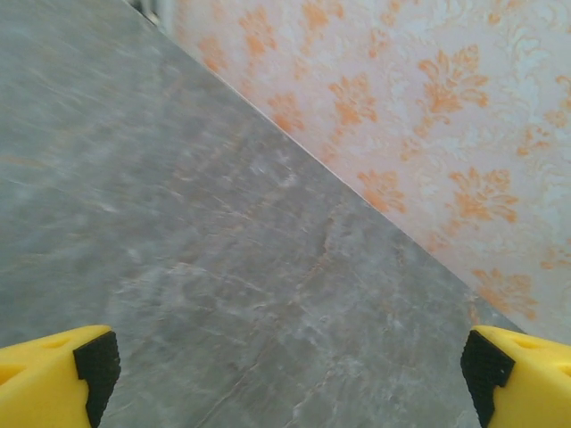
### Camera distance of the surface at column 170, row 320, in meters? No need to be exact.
0.19 meters

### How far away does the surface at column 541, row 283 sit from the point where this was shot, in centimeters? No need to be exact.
27 centimeters

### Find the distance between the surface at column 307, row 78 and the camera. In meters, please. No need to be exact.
0.35 meters

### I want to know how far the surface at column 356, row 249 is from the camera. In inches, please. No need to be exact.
10 inches

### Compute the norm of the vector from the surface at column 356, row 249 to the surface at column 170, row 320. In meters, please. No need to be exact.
0.14 meters

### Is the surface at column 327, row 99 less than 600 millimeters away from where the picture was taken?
yes

